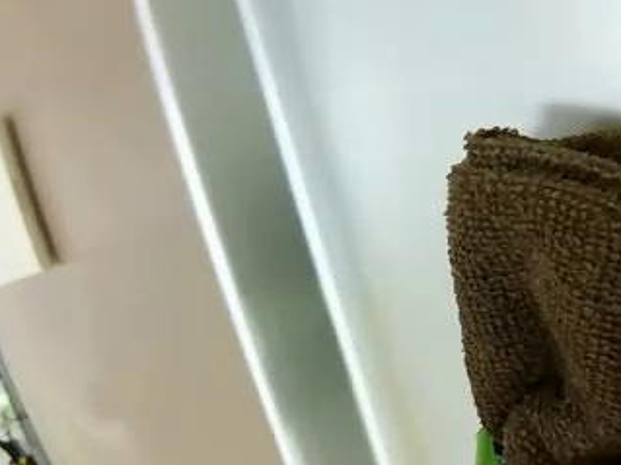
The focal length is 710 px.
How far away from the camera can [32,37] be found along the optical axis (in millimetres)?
365

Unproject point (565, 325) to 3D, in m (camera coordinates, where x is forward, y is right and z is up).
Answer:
(0.105, 0.040, -0.014)

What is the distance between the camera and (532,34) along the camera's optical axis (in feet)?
0.43

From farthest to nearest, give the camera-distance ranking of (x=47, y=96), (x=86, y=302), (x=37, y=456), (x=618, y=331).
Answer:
(x=37, y=456)
(x=86, y=302)
(x=47, y=96)
(x=618, y=331)

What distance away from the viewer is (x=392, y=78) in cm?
16.4

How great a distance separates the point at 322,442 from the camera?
216 millimetres

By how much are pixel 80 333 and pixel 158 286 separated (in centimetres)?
17.6

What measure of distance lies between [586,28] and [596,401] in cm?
6.7

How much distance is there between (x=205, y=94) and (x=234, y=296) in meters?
0.06

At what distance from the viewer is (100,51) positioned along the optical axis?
0.29 metres

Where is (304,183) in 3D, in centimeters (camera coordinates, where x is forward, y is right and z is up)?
(20.3, -0.2, 1.4)

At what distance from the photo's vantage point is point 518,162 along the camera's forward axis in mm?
111

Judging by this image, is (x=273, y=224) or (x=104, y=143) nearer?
(x=273, y=224)

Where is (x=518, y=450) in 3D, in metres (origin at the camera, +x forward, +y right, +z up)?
(0.111, 0.034, -0.036)

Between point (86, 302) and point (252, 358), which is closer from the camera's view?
point (252, 358)

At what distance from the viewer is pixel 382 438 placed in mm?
218

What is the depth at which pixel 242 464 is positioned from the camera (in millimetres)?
322

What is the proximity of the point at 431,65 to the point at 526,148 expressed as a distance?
5.0 centimetres

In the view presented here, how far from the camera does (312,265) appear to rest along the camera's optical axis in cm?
21.1

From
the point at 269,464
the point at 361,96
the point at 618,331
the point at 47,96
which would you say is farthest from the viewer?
the point at 47,96

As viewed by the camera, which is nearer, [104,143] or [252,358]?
[252,358]

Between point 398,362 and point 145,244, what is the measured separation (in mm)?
160
